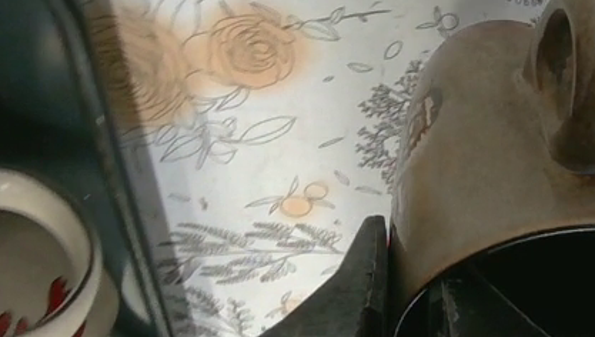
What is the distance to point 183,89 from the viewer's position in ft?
0.687

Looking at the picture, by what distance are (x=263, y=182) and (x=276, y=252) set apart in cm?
3.7

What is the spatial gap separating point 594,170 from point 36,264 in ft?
0.652

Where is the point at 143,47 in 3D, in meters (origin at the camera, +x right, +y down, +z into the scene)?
(-0.046, -0.037, 0.201)

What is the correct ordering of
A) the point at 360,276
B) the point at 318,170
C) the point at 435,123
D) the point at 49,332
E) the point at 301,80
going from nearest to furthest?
the point at 360,276 < the point at 435,123 < the point at 49,332 < the point at 301,80 < the point at 318,170

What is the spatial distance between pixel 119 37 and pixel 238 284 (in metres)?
0.117

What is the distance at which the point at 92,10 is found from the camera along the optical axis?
19.4 cm

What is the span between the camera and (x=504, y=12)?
0.606ft

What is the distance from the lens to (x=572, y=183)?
9.9 cm

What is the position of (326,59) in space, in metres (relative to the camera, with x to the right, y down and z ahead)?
(0.010, -0.035, 0.200)

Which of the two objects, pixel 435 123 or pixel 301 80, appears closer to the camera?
pixel 435 123

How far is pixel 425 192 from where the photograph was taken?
0.379 ft

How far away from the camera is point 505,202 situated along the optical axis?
101 millimetres

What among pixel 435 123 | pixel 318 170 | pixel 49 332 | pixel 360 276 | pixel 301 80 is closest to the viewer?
pixel 360 276

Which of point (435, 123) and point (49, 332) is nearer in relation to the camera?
point (435, 123)

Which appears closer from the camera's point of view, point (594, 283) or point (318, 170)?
point (594, 283)

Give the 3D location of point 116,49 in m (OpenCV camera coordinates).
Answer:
(-0.054, -0.037, 0.202)

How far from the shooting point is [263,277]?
0.266 m

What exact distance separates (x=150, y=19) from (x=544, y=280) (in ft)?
0.445

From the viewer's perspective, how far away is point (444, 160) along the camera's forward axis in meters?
0.116

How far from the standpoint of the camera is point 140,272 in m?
0.236

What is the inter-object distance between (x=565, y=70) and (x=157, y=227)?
0.182 meters

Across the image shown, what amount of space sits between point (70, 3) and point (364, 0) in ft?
0.261
